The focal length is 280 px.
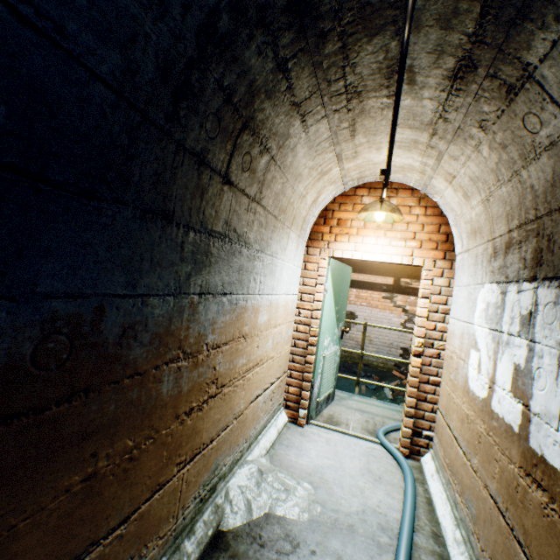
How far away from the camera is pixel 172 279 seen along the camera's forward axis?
1.30 m

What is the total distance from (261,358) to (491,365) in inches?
68.7

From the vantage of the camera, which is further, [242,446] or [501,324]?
[242,446]

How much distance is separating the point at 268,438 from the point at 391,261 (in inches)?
92.8

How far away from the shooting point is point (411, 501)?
2.29 metres

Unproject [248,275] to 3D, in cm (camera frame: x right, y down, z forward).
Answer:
(-24, -4, 207)

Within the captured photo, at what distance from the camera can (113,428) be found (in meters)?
1.08

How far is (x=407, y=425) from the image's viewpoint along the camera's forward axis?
3074 mm

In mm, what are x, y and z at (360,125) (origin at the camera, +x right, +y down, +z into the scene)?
(636, -1227, 2225)

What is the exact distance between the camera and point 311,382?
3.49 m

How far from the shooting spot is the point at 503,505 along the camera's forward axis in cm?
153

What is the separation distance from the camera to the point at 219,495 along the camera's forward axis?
2029 millimetres

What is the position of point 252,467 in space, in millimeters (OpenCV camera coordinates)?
(-236, 1605, 2395)

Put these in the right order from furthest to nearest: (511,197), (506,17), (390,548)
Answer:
(390,548)
(511,197)
(506,17)

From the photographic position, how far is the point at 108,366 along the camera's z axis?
103 centimetres

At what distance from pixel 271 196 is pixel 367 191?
1653 mm

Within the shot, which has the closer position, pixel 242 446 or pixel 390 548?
pixel 390 548

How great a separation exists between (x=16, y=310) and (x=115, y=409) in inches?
21.6

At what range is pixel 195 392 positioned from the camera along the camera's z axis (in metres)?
1.60

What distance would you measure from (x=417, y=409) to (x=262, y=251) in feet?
8.14

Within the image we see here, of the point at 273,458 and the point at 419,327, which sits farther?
the point at 419,327

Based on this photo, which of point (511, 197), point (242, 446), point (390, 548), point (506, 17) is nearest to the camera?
point (506, 17)

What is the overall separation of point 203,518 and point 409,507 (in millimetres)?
1596
